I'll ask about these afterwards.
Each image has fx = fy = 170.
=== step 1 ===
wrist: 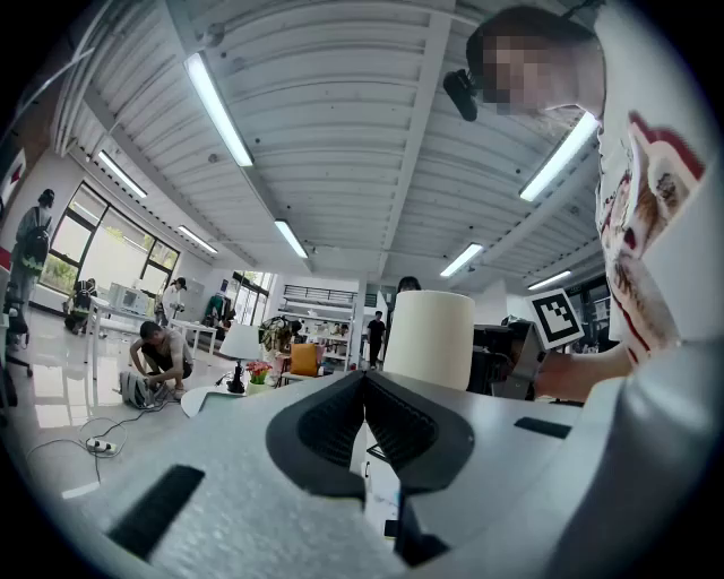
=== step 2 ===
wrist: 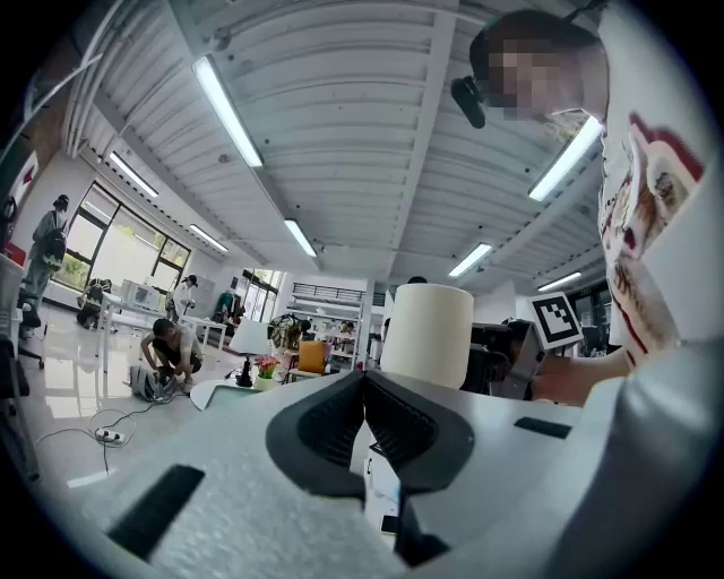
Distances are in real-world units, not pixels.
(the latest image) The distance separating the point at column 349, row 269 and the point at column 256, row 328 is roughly 4.11 metres.
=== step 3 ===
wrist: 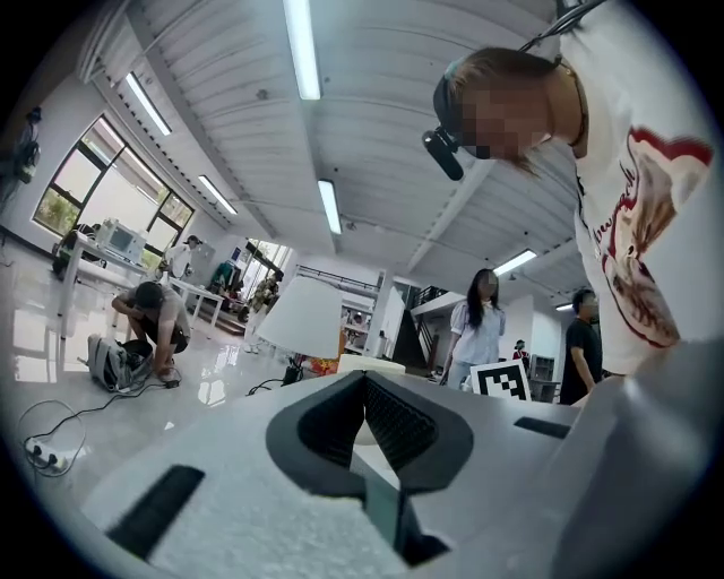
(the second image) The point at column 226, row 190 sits 2.19 metres from the camera.
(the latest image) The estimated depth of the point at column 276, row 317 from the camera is 0.35 metres.
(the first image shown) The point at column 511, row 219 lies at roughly 2.07 metres from the camera.
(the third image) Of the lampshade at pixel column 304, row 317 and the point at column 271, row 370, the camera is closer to the lampshade at pixel column 304, row 317.
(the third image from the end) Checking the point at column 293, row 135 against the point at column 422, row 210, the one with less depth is the point at column 293, row 135.
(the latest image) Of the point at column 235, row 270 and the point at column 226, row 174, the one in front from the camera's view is the point at column 226, row 174.
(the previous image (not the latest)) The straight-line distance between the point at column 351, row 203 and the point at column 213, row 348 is 4.97 metres.
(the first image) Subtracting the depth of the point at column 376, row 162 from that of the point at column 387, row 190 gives 0.38 metres.
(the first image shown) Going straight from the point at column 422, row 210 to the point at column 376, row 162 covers 1.02 metres.
